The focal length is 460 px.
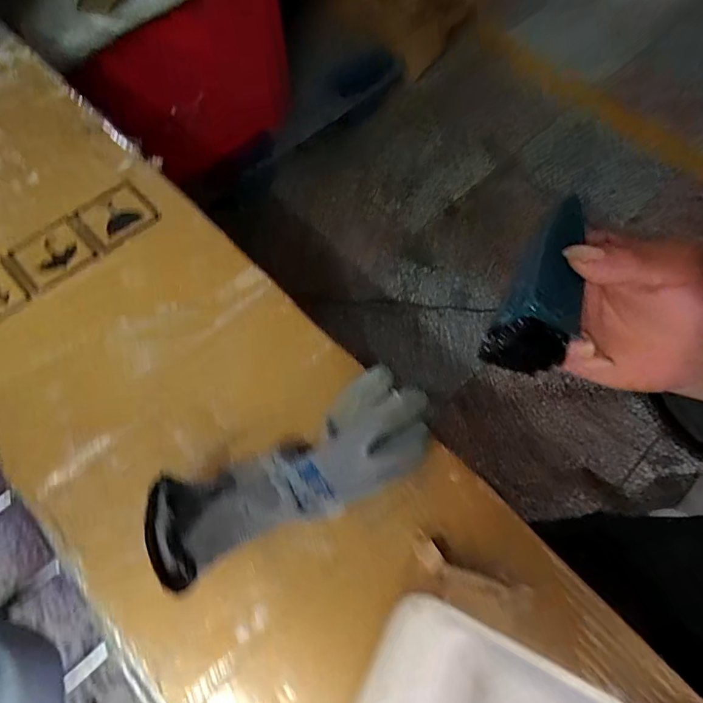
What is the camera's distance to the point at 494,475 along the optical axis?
1.09 m

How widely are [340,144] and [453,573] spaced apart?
4.292 ft

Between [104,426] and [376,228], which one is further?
[376,228]

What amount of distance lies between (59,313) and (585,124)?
1.73 meters

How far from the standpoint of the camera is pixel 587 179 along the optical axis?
1.47m

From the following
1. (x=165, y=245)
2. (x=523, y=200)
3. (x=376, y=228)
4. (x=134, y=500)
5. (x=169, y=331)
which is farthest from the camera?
(x=523, y=200)

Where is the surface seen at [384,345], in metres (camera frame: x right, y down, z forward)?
(0.088, -0.017, 1.223)

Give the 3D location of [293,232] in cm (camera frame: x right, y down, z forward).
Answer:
(-17.7, -36.2, 140.6)

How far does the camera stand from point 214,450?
34.8 centimetres

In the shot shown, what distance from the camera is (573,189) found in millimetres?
1455

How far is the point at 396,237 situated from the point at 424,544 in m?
1.11

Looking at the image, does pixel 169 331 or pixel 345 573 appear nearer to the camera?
pixel 345 573

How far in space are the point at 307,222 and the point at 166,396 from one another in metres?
1.12

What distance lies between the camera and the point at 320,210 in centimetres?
139.8

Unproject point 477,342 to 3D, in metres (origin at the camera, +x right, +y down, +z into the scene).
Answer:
(0.326, -0.023, 1.199)

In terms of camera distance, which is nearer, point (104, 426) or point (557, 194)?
point (104, 426)

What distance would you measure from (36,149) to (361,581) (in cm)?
48.9

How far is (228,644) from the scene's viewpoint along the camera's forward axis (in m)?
0.29

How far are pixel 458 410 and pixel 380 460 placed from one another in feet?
2.88

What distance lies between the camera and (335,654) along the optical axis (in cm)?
28.7

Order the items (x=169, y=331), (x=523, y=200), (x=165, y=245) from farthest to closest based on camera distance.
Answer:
(x=523, y=200) → (x=165, y=245) → (x=169, y=331)

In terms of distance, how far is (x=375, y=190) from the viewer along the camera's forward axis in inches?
55.60

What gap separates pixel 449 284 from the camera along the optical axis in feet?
4.19
